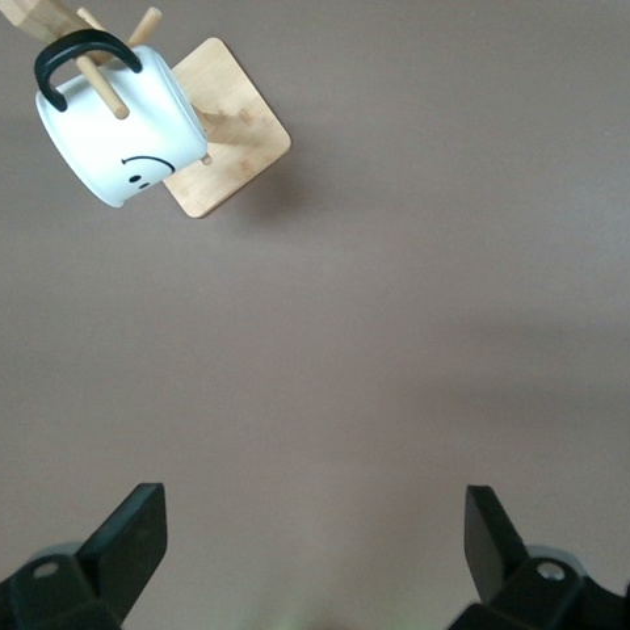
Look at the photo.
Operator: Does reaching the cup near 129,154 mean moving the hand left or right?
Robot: For the cup near 129,154, it's left.
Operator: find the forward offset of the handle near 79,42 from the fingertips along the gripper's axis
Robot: 16.2 centimeters more.
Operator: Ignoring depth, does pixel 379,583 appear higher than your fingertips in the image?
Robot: No.
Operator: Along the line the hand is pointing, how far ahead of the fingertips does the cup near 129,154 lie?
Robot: Approximately 19.6 centimeters.
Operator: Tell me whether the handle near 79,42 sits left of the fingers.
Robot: Yes.
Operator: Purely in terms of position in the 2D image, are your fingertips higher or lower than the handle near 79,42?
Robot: In the 2D image, the fingertips appear lower than the handle near 79,42.
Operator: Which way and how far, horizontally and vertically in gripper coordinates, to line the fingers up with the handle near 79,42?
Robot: Go 15.4 centimeters left and 21.8 centimeters up.
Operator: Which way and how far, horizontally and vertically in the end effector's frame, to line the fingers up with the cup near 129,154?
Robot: Move 13.9 centimeters left and 15.9 centimeters up.
